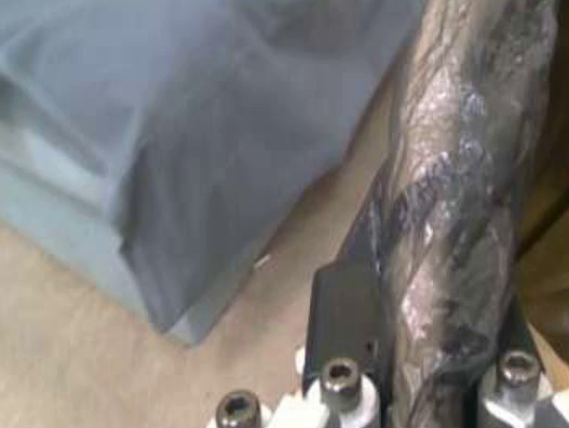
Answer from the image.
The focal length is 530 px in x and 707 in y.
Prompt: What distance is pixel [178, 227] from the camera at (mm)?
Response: 440mm.

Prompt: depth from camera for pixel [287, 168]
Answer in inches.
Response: 20.7in.

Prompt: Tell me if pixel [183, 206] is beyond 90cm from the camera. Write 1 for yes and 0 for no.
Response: 0

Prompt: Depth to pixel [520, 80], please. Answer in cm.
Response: 11.6cm.

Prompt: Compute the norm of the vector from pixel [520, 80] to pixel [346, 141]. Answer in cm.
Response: 48.8cm.

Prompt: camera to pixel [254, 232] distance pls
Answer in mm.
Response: 518mm.

